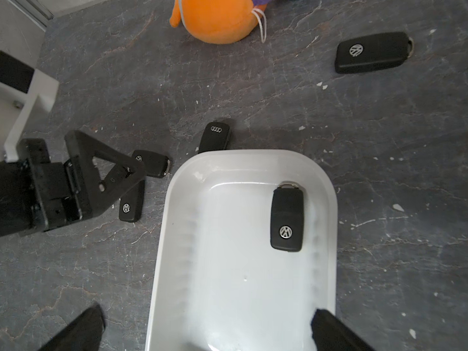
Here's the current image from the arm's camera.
(1) Suppose you drive the end effector forward by 7 centimetres. Would you still come up short of the black car key at pixel x=286, y=206?
1) No
2) Yes
Solution: 2
(2) In image terms, is the black car key at pixel x=286, y=206 left of the end effector?
1) No
2) Yes
Solution: 1
